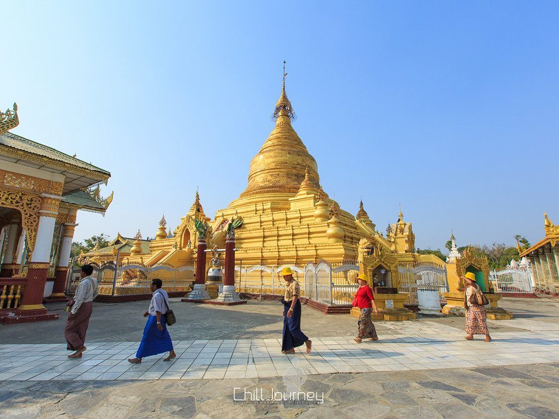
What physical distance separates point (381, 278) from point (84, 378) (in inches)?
366

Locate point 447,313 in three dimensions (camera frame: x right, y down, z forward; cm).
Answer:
(606, 378, 1093)

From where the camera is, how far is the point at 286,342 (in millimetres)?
5367

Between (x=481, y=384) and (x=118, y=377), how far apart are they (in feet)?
16.1

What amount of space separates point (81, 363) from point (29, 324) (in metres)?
5.16

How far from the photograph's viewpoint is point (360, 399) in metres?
3.48

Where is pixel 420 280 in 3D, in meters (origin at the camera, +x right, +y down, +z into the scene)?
(6.81, 3.44, 14.56)

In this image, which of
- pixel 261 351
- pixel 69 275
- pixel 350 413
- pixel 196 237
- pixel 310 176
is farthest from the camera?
pixel 310 176

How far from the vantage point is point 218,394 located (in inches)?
142

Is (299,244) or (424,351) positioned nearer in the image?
(424,351)

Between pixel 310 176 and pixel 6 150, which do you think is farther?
pixel 310 176

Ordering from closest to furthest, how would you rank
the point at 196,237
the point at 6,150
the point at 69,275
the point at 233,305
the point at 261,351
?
the point at 261,351, the point at 6,150, the point at 233,305, the point at 69,275, the point at 196,237

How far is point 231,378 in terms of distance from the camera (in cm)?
410

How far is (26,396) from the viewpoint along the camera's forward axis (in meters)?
3.55

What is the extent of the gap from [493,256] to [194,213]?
207 feet

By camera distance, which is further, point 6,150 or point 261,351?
point 6,150

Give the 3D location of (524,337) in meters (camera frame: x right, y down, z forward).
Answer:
(5.77, 3.00, 7.11)

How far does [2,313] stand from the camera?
27.5ft

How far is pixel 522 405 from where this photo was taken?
335 cm

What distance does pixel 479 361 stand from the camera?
5.01m

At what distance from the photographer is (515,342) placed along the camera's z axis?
21.5 ft

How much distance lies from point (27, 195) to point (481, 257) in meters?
16.1

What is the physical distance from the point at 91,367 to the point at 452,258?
484 inches
